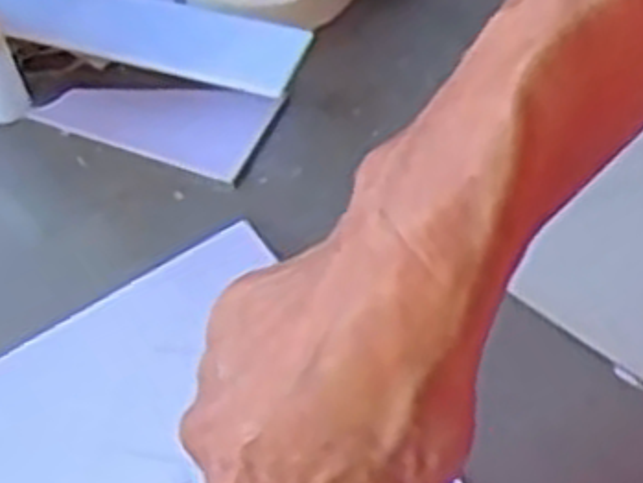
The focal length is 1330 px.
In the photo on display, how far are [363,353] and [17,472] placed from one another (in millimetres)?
207

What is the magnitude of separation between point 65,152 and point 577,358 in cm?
24.5

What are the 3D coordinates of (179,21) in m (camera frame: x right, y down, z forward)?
(-0.064, -0.100, 0.605)

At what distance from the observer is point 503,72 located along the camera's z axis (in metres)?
0.34

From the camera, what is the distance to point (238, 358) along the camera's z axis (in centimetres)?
38.4

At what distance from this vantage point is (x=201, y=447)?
383mm

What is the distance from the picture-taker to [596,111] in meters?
0.34

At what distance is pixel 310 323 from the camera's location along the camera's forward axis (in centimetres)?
36.0

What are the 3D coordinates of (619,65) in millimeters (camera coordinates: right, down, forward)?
(77, -45, 339)

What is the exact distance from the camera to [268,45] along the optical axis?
59.1cm

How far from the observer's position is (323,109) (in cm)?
59.8

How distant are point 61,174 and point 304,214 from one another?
11.2cm

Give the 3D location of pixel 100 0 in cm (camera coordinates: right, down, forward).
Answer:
(-10.2, -11.1, 61.7)

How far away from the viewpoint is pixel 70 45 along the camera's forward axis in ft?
1.98

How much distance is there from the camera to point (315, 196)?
573 millimetres
